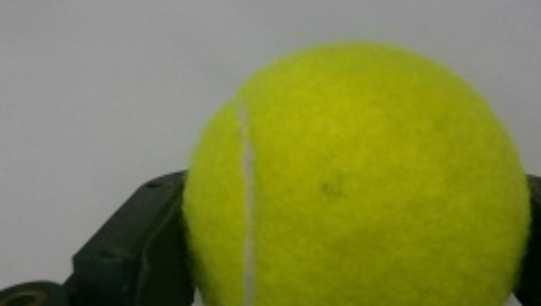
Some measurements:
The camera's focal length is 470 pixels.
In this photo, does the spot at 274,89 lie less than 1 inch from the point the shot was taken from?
no

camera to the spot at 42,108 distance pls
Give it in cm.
About 16 centimetres from the camera.

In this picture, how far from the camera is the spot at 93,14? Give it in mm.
171 millimetres.

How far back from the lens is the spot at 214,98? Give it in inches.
It's roughly 6 inches from the lens.

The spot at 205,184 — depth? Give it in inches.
3 inches.

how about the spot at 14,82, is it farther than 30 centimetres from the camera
no

